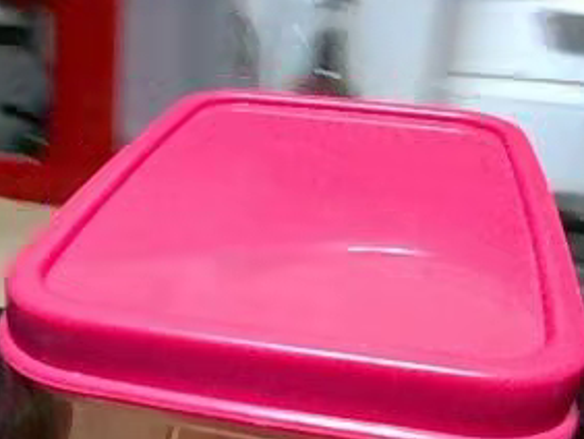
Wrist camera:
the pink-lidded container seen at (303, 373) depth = 73 mm
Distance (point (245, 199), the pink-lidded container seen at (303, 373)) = 43 mm
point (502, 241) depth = 103 mm
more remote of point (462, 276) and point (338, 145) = point (338, 145)
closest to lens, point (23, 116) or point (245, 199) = point (245, 199)
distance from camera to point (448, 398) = 72 mm
